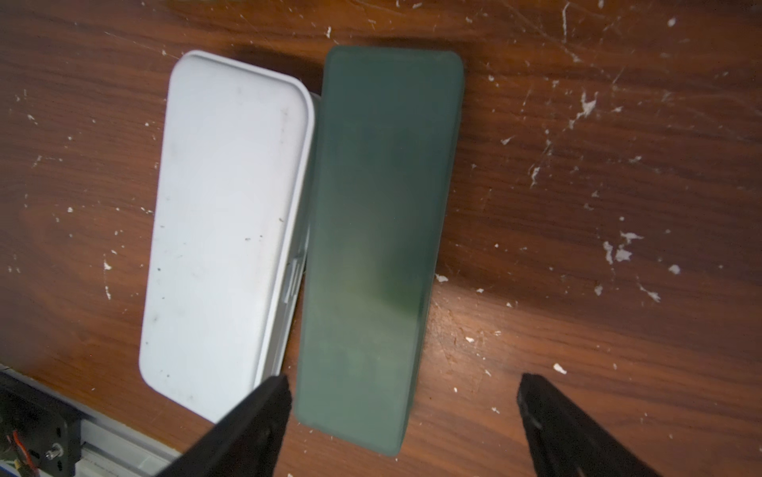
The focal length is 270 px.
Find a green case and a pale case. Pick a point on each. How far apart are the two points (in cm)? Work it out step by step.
Green case: pixel (372, 239), depth ≈ 13.9 cm
Pale case: pixel (227, 231), depth ≈ 15.3 cm
Offset in the image plane ≈ 8.5 cm
Depth offset = 15.3 - 13.9 = 1.4 cm
Straight-line distance = √(offset in the image plane² + depth offset²) = √(8.5² + 1.4²) = 8.6 cm
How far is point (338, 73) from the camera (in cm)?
13.3
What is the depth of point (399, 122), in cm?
13.0
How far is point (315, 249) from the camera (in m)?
0.147
